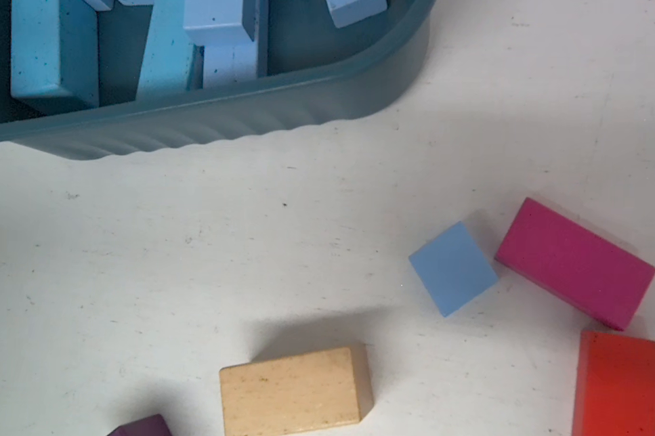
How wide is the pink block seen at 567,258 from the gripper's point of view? My estimate is 3.0 cm.
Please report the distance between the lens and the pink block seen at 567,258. Maybe 19.6 cm.
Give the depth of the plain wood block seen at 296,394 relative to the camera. It's about 19.1 cm away.
